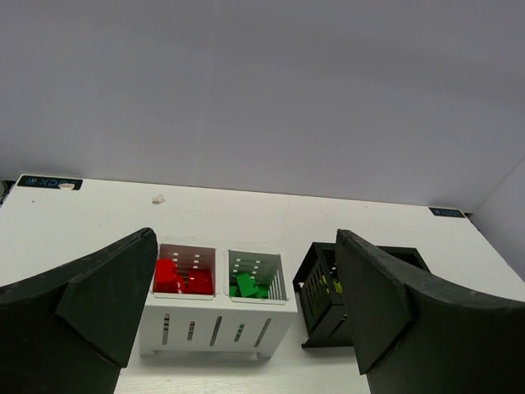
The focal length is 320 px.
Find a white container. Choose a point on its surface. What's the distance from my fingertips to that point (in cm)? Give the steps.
Where the fingertips would meet: at (244, 236), depth: about 14.9 cm
White container: at (219, 322), depth: about 39.7 cm
Ahead = object depth - fingertip depth = 39.7 - 14.9 = 24.8 cm
Right of the fingertips: about -4.0 cm
Down from the fingertips: about 13.4 cm
Total distance = sqrt(ahead^2 + right^2 + down^2) = sqrt(24.8^2 + (-4.0)^2 + 13.4^2) = 28.5 cm
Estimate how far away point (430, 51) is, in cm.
59.6
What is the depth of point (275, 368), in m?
0.466
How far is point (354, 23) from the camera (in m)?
0.545
